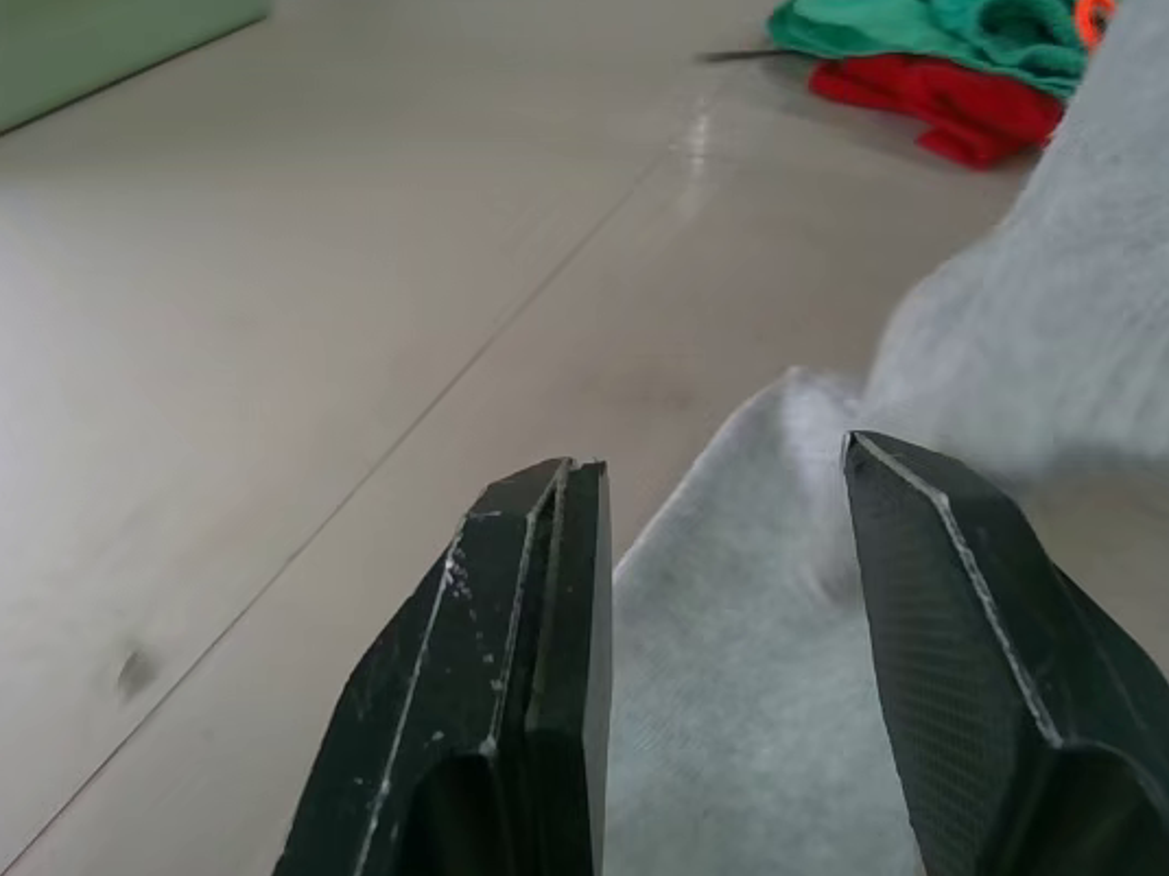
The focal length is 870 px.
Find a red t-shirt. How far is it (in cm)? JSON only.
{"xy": [929, 105], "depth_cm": 38.9}
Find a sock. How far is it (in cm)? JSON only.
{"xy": [744, 656], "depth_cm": 19.4}
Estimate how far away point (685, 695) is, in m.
0.186
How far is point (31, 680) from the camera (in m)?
0.193
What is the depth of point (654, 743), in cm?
17.8
